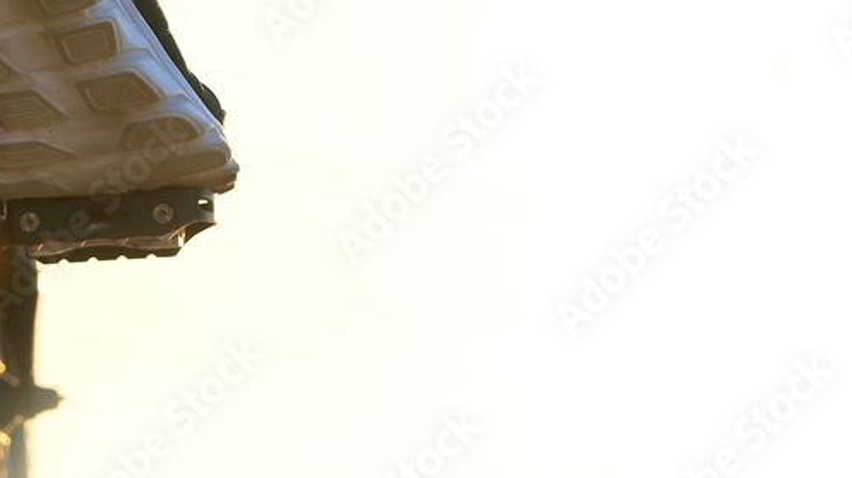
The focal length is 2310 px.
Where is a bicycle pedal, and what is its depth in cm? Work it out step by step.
Position in the image: (110, 225)
Edges: (6, 232), (215, 216)
Apparent span = sqrt((215 - 6)^2 + (232 - 216)^2) = 210 px
Physical span: about 9.8 cm
Distance from the camera = focal length * physical span / apparent span = 2310 * 9.8 / 210 = 107.8 cm
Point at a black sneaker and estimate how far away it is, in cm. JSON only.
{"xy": [47, 0], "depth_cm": 101.7}
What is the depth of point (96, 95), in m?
1.039
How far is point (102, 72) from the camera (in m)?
1.029
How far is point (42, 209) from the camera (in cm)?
108.8
